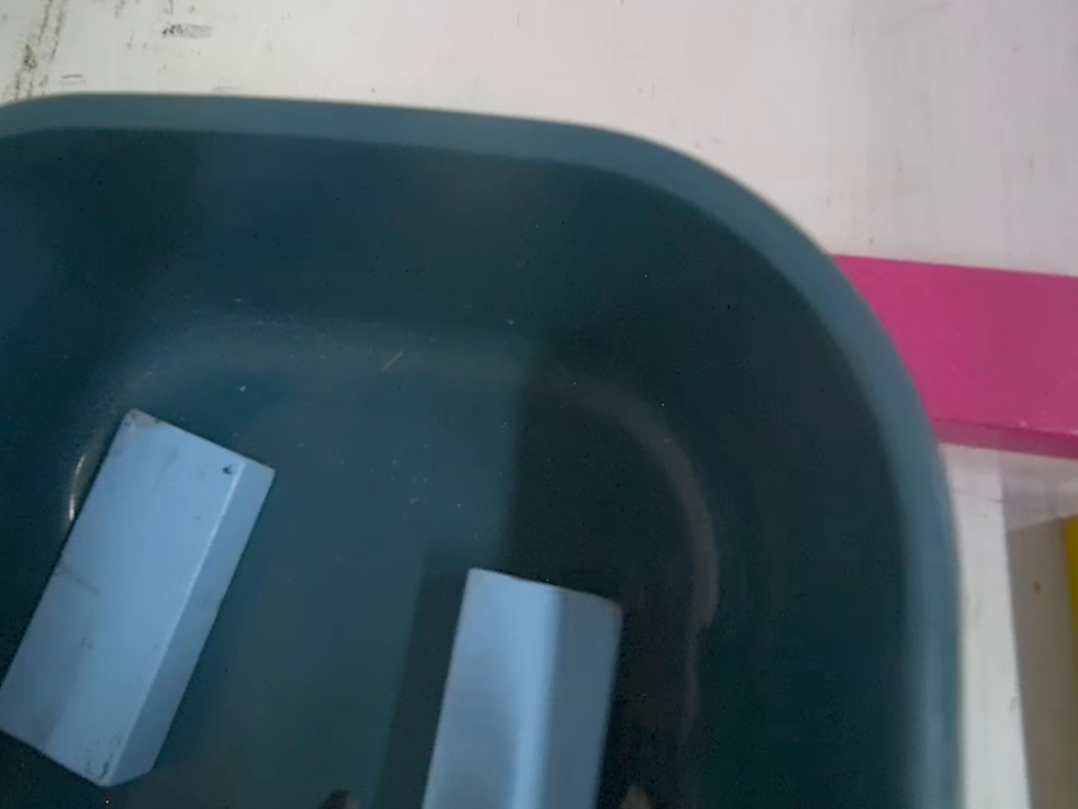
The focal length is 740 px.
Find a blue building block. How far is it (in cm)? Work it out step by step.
Pixel: (511, 788)
Edge pixels: (428, 774), (596, 805)
Apparent size = √((596 - 428)² + (805 - 774)²) = 171 px
Actual size ≈ 2.9 cm
Distance = focal length × actual size / apparent size = 740 × 2.9 / 171 = 12.5 cm
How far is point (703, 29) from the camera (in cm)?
17.2
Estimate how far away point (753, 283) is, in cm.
9.9
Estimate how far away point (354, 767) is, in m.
0.14
